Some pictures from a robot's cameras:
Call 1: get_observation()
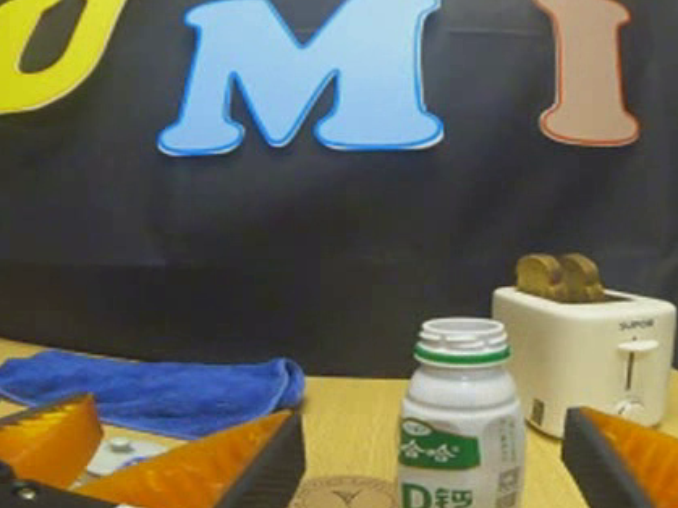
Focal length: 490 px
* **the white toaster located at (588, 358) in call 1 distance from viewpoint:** 14.7 inches.
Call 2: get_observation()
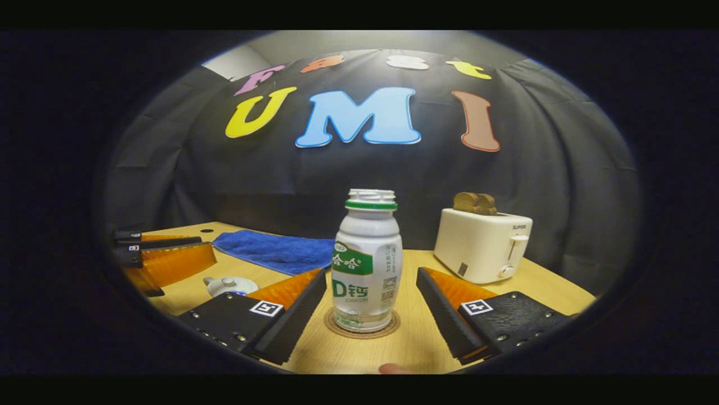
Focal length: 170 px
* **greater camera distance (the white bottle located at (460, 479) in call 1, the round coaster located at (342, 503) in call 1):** The round coaster.
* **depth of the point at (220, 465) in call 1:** 4.4 inches.
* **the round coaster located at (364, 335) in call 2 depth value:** 5.8 inches.
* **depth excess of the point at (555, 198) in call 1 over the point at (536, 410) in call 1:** 6.1 inches.
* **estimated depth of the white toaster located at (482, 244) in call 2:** 9.0 inches.
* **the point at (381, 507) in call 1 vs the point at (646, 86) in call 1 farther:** The point at (646, 86) in call 1.
